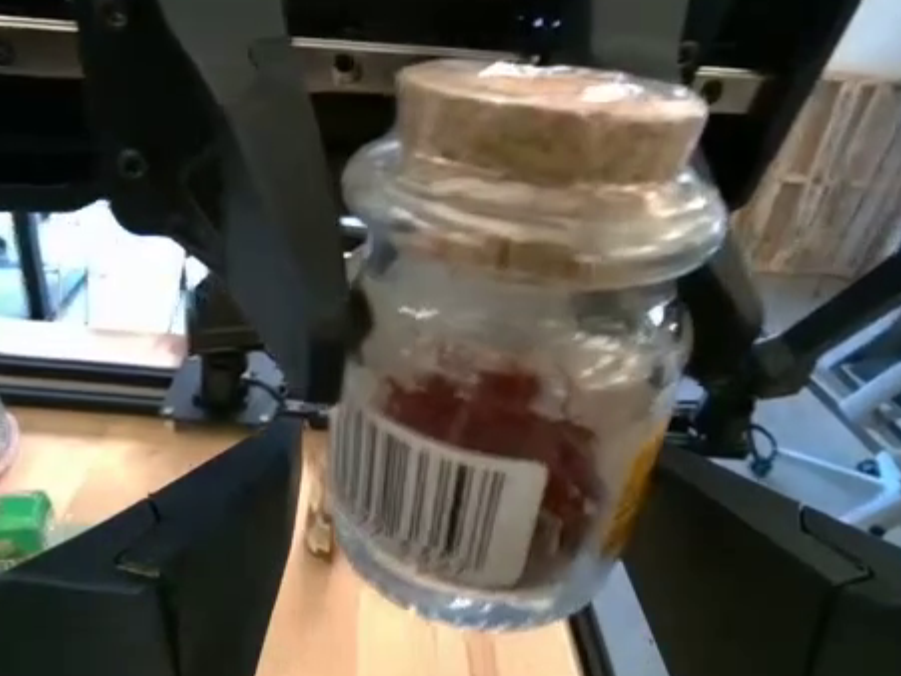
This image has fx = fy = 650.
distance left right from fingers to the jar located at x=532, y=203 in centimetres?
0.2 cm to the right
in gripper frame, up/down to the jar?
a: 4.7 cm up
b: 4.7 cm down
a
